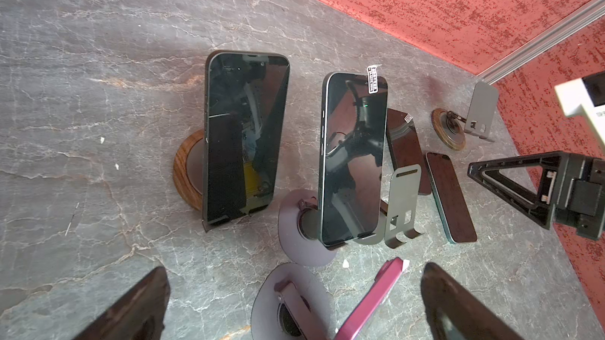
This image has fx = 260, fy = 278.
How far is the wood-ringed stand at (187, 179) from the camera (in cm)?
26.4
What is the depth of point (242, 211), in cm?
24.8
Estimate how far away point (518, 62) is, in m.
0.741
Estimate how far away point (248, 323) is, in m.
0.236
